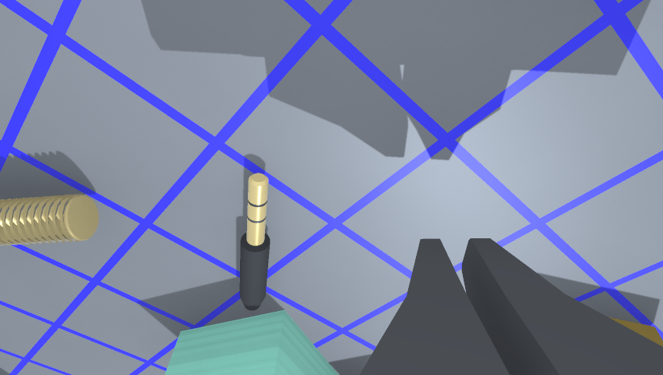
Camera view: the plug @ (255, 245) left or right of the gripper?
Left.
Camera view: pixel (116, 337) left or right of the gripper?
Left.
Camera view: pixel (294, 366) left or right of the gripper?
Left.
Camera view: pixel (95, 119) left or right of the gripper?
Left.
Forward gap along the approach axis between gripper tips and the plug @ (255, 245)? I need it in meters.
0.023 meters.
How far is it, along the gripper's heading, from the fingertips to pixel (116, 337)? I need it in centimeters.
3.8 centimeters.
